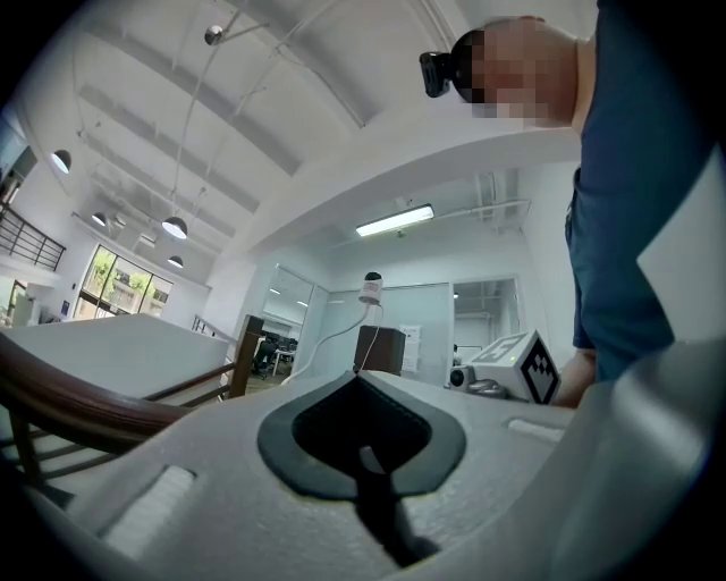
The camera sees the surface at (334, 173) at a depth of 1.38 m.
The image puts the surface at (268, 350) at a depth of 3.87 m.
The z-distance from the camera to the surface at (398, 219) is 2.23 m.
